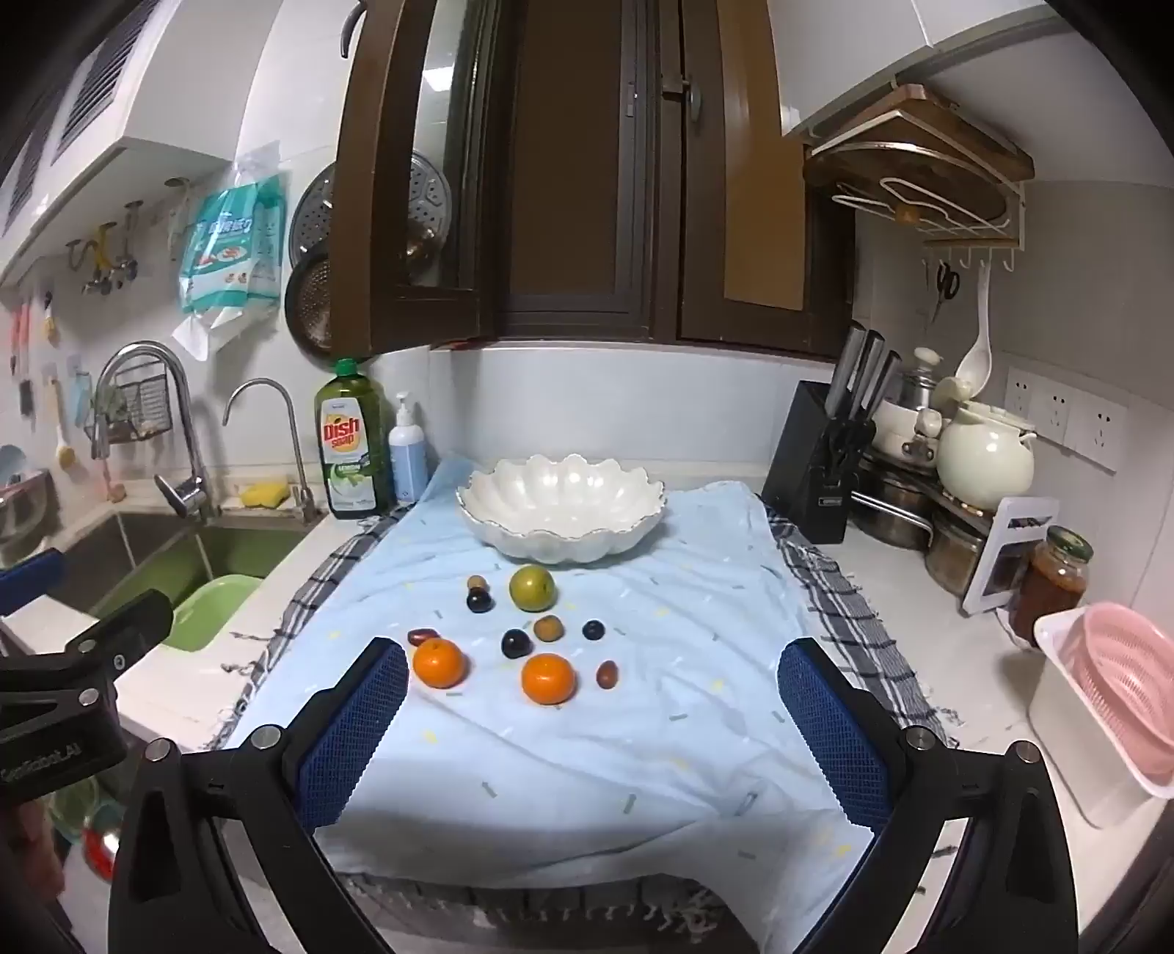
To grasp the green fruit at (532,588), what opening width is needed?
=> approximately 4.8 centimetres
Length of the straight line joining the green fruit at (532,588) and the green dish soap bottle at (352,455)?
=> approximately 37.9 centimetres
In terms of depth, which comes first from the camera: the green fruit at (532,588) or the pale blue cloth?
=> the pale blue cloth
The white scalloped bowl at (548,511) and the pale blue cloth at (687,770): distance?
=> approximately 46.4 centimetres
